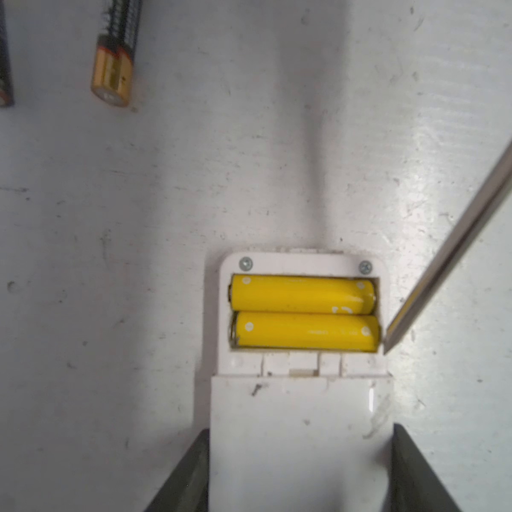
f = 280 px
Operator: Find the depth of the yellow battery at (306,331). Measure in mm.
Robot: 79 millimetres.
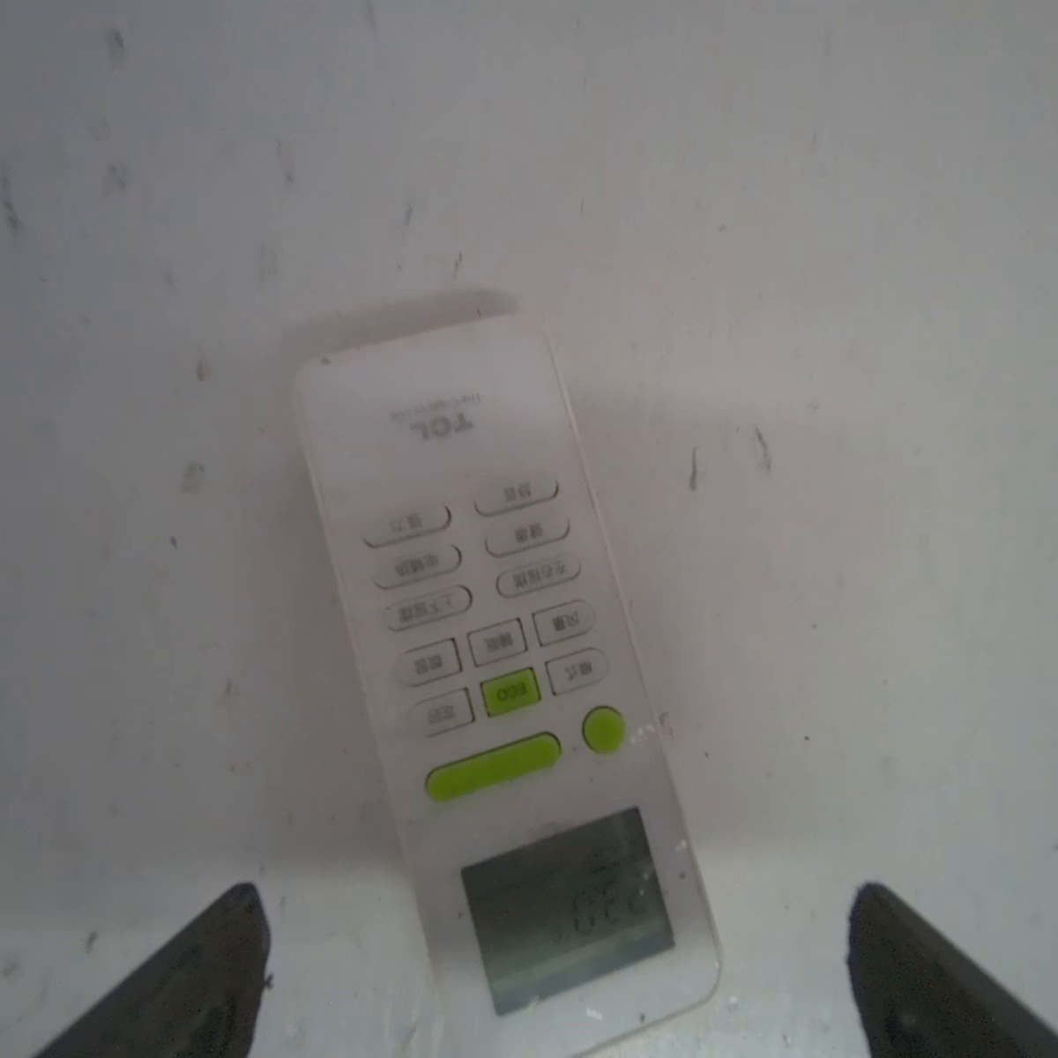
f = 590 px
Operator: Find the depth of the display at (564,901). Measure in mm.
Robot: 117 millimetres.
